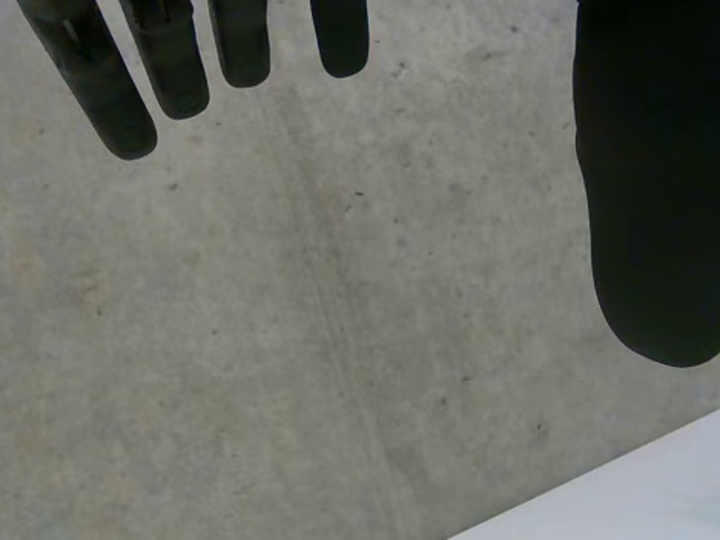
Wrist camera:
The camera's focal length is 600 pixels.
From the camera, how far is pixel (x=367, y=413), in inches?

28.1

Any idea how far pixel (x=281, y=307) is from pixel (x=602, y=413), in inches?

17.7

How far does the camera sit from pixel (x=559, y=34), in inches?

33.8

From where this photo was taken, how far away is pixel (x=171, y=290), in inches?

26.2

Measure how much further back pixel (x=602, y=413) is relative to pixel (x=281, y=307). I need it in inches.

4.1

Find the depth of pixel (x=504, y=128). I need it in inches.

32.1

